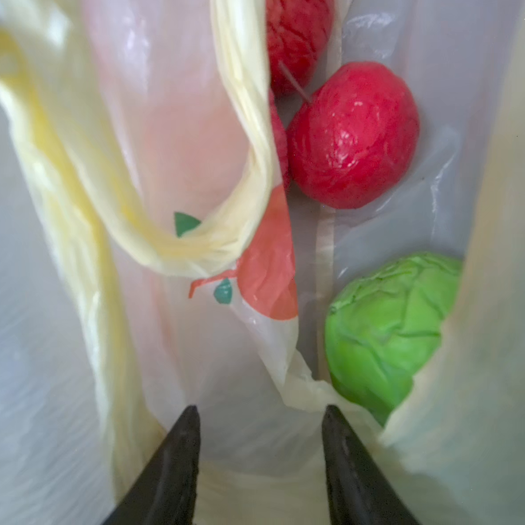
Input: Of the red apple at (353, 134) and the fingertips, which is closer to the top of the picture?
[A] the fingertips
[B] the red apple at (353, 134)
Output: B
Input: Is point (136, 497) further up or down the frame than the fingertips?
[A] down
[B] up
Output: A
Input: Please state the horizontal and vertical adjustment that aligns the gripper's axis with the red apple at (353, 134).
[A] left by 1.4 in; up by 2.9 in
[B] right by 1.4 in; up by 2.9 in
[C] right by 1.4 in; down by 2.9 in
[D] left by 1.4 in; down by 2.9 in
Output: B
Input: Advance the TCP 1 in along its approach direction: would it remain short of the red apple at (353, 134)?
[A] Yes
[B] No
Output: A
